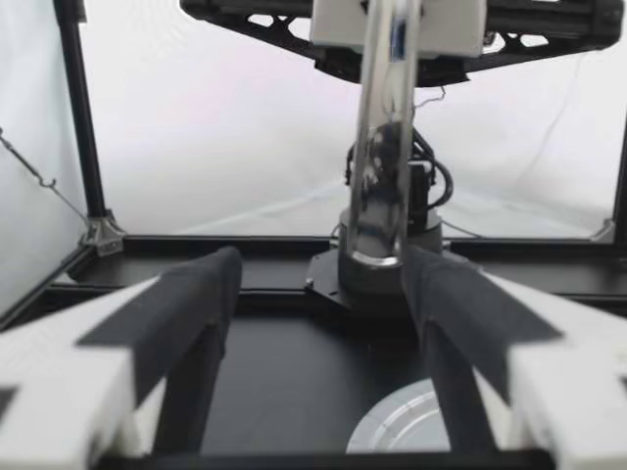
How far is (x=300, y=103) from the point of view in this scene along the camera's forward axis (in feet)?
3.114

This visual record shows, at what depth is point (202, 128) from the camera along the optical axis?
94.0 cm

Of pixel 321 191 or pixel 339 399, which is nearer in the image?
pixel 339 399

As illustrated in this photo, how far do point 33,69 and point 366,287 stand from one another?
488mm

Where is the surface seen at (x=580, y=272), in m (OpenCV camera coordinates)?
(0.316, 0.053, 0.799)

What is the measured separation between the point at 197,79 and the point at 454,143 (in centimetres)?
39.4

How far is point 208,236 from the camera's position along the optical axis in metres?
0.924

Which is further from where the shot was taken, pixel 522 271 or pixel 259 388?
pixel 522 271

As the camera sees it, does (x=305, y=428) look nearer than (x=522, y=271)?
Yes

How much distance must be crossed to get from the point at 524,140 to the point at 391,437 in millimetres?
572

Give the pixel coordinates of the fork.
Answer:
(385, 148)

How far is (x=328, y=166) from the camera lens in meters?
0.996

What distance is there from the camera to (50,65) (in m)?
0.802

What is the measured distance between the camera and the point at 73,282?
80.1 cm

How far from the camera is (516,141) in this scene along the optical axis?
93.5 centimetres

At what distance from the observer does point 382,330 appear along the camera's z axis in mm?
681

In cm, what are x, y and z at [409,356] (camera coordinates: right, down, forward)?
(7.7, 12.7, 63.1)

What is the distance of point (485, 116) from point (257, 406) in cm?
57.3
